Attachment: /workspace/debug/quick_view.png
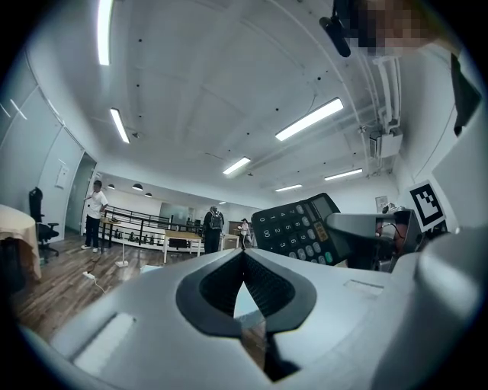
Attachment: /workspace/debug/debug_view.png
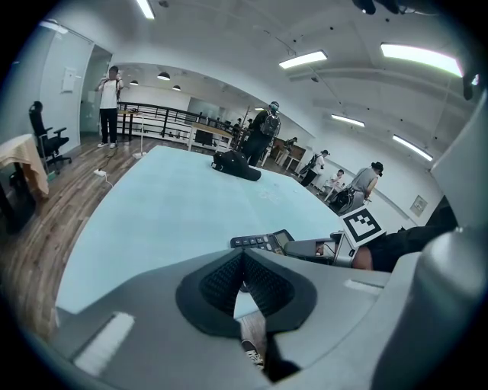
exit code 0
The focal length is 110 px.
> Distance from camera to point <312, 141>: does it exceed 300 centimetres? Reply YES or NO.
YES
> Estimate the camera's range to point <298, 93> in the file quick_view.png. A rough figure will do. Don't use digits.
one hundred seventy centimetres
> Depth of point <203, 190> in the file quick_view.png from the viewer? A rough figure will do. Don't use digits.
four hundred forty-two centimetres
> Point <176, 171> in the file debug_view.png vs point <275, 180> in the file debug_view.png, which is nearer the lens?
point <176, 171> in the file debug_view.png
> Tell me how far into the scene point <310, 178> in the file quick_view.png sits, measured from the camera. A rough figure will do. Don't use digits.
four hundred sixty-two centimetres
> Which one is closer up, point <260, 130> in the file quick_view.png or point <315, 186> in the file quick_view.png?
point <260, 130> in the file quick_view.png
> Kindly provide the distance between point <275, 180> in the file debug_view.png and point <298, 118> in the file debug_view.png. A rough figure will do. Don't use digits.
four hundred seventy-nine centimetres
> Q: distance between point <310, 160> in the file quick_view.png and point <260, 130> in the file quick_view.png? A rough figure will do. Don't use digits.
two hundred three centimetres
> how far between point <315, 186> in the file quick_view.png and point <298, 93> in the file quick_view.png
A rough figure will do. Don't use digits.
four hundred forty-six centimetres
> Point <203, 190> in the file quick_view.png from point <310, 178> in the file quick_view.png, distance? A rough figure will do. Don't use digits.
four hundred fifty-eight centimetres
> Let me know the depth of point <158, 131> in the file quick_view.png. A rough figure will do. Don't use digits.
two hundred eighty-five centimetres
